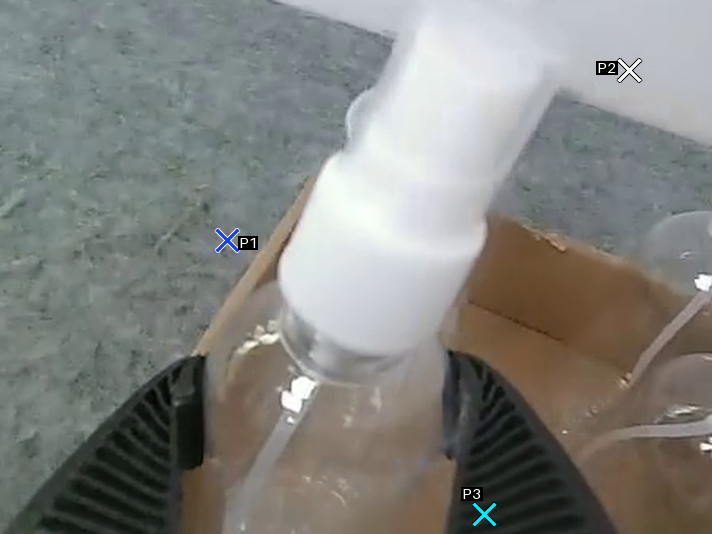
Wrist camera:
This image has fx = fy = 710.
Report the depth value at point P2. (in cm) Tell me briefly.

About 39.9cm.

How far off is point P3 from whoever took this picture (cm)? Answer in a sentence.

Its depth is about 9.4cm.

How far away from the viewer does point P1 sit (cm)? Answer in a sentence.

The camera is 29.0cm from point P1.

